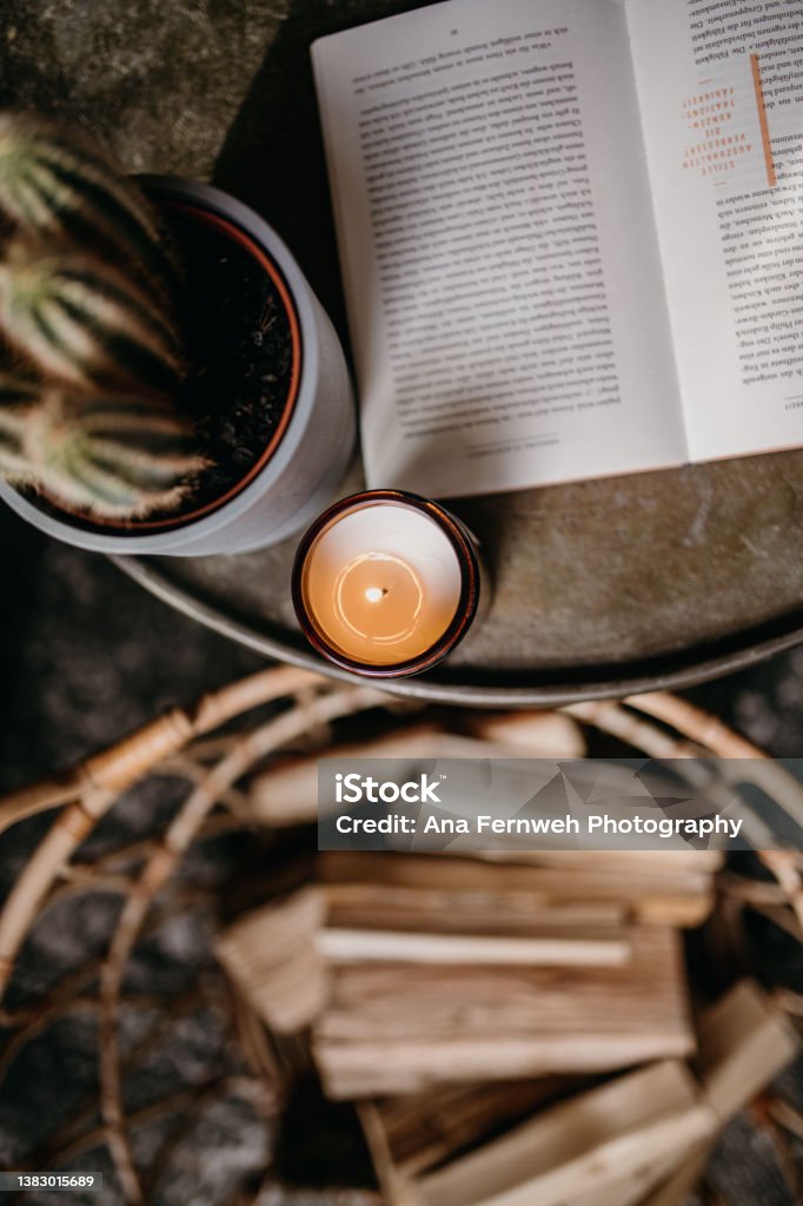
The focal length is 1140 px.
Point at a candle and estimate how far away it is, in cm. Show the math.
Pixel: (385, 584)
Edges: (310, 640), (462, 525)
Size in the image = √((462 − 310)² + (640 − 525)²) = 191 px
Actual size ≈ 8.4 cm
Depth = focal length × actual size / size in the image = 1140 × 8.4 / 191 = 50.1 cm
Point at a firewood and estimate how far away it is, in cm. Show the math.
Pixel: (536, 883)
Edges: (318, 865), (712, 898)
Size in the image = √((712 − 318)² + (898 − 865)²) = 395 px
Actual size ≈ 24.2 cm
Depth = focal length × actual size / size in the image = 1140 × 24.2 / 395 = 69.8 cm
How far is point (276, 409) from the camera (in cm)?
46.6
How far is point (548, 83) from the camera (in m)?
0.534
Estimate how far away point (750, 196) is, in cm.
52.7
